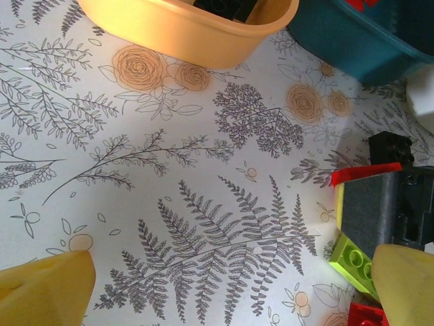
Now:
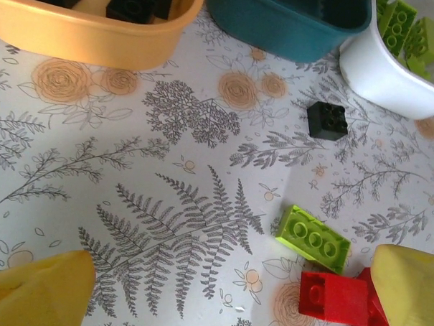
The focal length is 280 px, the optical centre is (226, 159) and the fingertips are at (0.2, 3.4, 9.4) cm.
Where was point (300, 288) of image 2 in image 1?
[347, 320]
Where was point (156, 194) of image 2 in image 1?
[216, 197]
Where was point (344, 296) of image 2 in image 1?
out of view
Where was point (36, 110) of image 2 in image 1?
[112, 94]
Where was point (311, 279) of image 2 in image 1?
[362, 313]
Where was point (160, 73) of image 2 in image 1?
[232, 75]
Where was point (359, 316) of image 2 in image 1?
out of view
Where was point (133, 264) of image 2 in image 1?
[187, 267]
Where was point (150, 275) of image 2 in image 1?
[202, 280]
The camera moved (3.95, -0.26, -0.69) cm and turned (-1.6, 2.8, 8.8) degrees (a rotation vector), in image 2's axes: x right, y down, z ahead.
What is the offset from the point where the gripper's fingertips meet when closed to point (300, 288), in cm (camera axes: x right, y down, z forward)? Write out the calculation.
In image 1: (347, 320)
Lens distortion: small
Corrected for the turn = (347, 320) rotated by (1.6, -2.8, -8.8) degrees = (351, 288)
Disparity in x = 351 − 300 = 51 px
Pixels from centre = 351 − 226 = 125 px
Depth = (focal length × move right − pixels from centre × move ahead) / disparity = (280 × 3.95 − 125 × (-0.69)) / 51 = (1106 − (-86.25)) / 51 = 1192.25 / 51 = 23.4 cm
Right of the camera = (x − centre x) × depth / focal length = (300 − 226) × 23.4 / 280 = 6.2 cm
Down from the camera = (y − centre y) × depth / focal length = (288 − 159) × 23.4 / 280 = 10.8 cm
From the fingertips = (right, down, depth) − fingertips = (6.2, 10.8, 23.4) − (0.2, 3.4, 9.4) = (6.0, 7.4, 14.0) cm
Is that point where the fingertips would close? no
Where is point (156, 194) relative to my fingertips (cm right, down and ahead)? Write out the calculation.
In image 1: (216, 197)
Lens distortion: small
Corrected for the turn = (216, 197) rotated by (1.6, -2.8, -8.8) degrees = (208, 191)
Disparity in x = 208 − 156 = 52 px
Pixels from centre = 208 − 226 = -18 px
Depth = (focal length × move right − pixels from centre × move ahead) / disparity = (280 × 3.95 − (-18) × (-0.69)) / 52 = (1106 − 12.42) / 52 = 1093.58 / 52 = 21.0 cm
Right of the camera = (x − centre x) × depth / focal length = (156 − 226) × 21.0 / 280 = -5.2 cm
Down from the camera = (y − centre y) × depth / focal length = (194 − 159) × 21.0 / 280 = 2.6 cm
From the fingertips = (right, down, depth) − fingertips = (-5.2, 2.6, 21.0) − (0.2, 3.4, 9.4) = (-5.4, -0.8, 11.6) cm
Is that point where the fingertips would close? no
